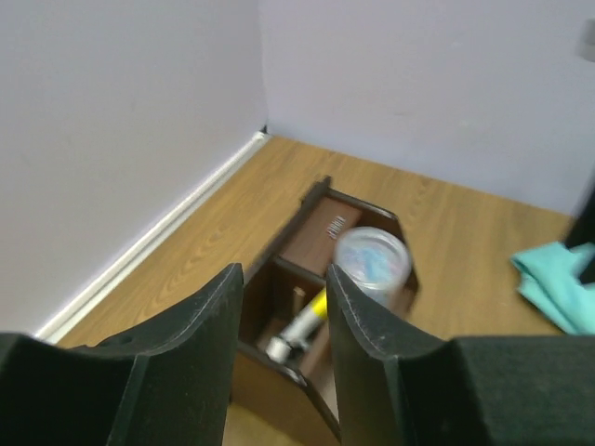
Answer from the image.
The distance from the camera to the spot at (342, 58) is 23.3 inches.
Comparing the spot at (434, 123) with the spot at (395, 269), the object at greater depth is the spot at (434, 123).
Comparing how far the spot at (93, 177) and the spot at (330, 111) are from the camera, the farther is the spot at (330, 111).
